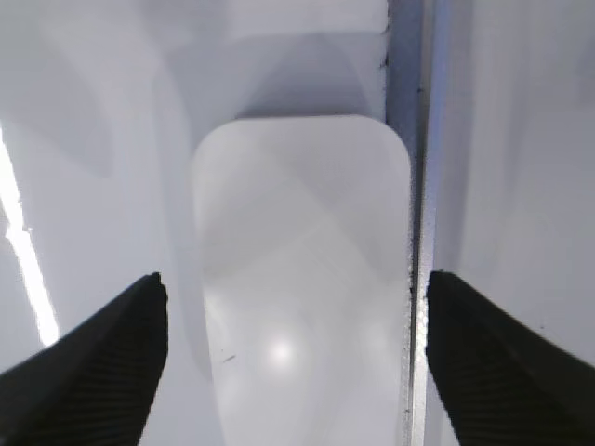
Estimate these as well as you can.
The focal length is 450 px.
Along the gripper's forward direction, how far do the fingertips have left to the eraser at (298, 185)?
Roughly 2.6 centimeters

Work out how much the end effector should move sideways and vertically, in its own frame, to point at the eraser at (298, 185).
Right: 0.2 centimeters / up: 2.3 centimeters

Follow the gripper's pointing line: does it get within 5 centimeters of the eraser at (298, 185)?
Yes

